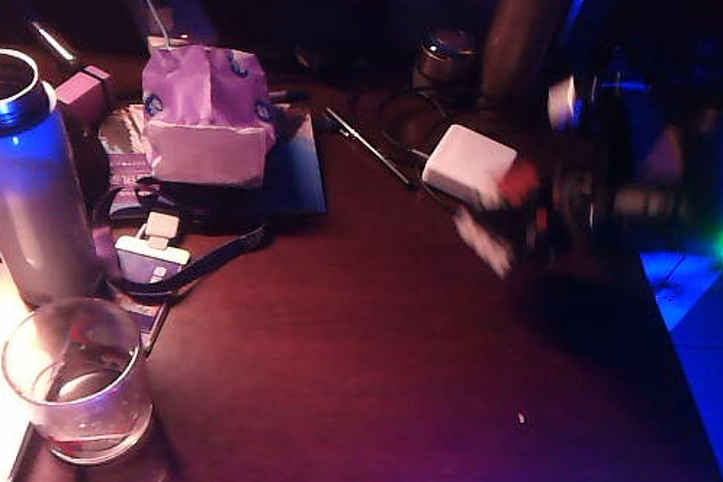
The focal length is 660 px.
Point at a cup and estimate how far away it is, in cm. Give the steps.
Position in the image: (73, 359)
Opposite edges: (43, 307), (130, 449)
Apparent size = sqrt((130 - 43)^2 + (449 - 307)^2) = 167 px
Real size ≈ 11.2 cm
Depth = focal length * real size / apparent size = 660 * 11.2 / 167 = 44.3 cm
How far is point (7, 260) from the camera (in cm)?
48.4
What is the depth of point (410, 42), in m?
0.807
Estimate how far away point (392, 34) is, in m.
0.807
